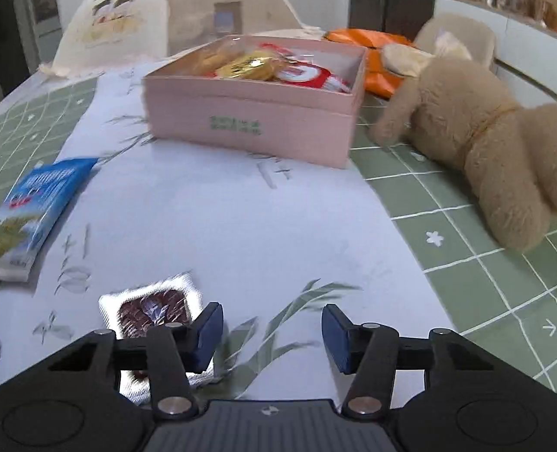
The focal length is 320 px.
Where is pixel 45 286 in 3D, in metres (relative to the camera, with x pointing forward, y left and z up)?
(0.177, 0.160, -0.041)

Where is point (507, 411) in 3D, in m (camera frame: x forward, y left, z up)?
(0.044, -0.047, -0.037)

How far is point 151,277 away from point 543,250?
0.30 metres

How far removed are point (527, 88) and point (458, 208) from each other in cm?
97.7

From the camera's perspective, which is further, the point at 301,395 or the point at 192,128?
the point at 192,128

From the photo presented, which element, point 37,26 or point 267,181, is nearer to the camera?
point 267,181

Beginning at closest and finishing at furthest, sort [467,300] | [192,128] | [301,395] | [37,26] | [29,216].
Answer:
[301,395], [467,300], [29,216], [192,128], [37,26]

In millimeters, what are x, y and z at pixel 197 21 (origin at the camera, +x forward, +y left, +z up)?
(638, 187, 486)

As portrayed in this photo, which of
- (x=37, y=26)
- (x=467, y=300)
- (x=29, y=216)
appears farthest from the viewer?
(x=37, y=26)

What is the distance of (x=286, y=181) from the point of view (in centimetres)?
25.6

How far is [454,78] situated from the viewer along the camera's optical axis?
225mm

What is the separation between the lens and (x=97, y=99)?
1.384ft

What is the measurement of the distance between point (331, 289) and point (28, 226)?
0.22m

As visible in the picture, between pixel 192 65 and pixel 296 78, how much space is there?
126 millimetres

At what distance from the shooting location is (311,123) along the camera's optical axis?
24.9 centimetres

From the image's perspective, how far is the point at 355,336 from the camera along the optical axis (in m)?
0.10

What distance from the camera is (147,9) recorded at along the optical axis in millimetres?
519

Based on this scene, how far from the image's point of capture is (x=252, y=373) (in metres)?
0.15

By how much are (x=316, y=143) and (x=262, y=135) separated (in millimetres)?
47

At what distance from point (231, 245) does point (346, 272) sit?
0.07 metres

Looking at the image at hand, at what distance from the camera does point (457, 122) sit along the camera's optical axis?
0.22 meters

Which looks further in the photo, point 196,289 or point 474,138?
point 474,138

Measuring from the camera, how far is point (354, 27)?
175.8 centimetres
